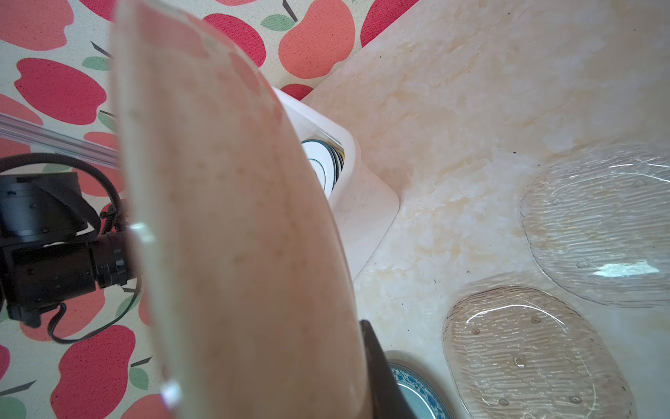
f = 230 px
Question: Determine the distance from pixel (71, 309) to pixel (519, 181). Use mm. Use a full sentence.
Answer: Pixel (519, 181) lies at a distance from pixel (71, 309) of about 942 mm.

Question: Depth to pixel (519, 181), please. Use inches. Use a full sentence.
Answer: Pixel (519, 181) has a depth from the camera of 11.6 in.

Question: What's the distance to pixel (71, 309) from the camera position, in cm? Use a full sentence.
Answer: The camera is separated from pixel (71, 309) by 55.8 cm.

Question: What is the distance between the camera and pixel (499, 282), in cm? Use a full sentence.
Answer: From where the picture was taken, pixel (499, 282) is about 28.3 cm away.

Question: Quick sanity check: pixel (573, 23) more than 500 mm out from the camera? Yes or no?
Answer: no

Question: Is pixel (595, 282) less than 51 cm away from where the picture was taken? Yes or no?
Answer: yes

